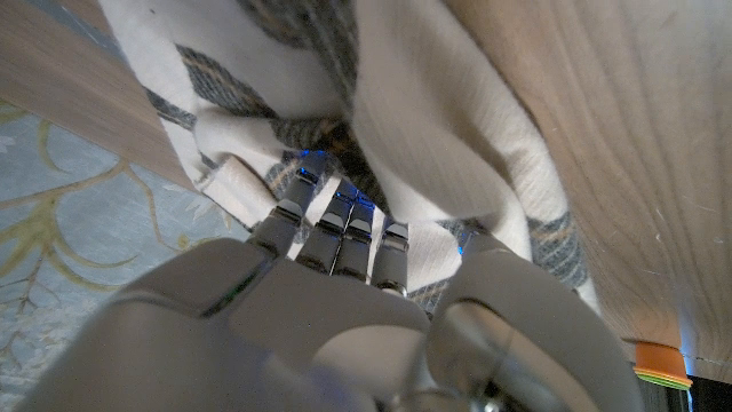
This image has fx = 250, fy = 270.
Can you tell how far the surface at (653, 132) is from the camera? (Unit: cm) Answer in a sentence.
The surface at (653, 132) appears at a camera distance of 11 cm.
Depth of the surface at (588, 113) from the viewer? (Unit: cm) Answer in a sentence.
The distance from the camera to the surface at (588, 113) is 11 cm.
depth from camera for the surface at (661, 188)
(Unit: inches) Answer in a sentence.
In camera coordinates, the surface at (661, 188) has a depth of 5 in.
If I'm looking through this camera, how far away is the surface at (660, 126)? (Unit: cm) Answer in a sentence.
The surface at (660, 126) has a depth from the camera of 11 cm.
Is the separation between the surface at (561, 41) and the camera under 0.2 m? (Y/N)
Y.
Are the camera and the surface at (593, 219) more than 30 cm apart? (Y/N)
N.
